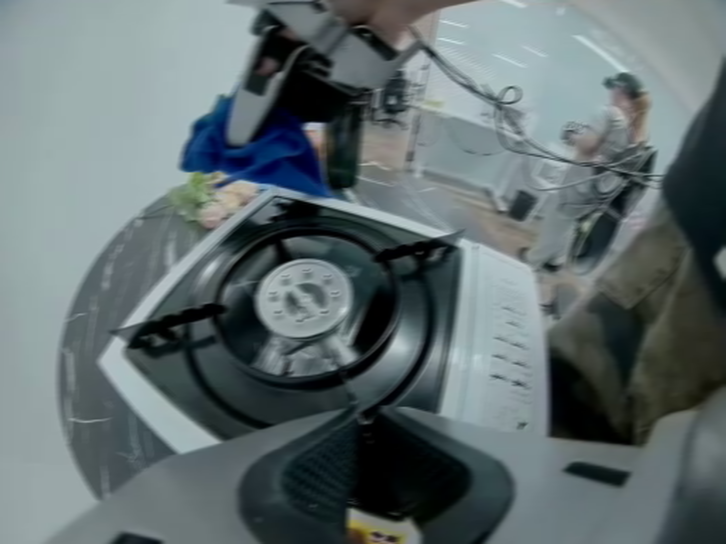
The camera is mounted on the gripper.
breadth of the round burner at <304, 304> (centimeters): 6.6
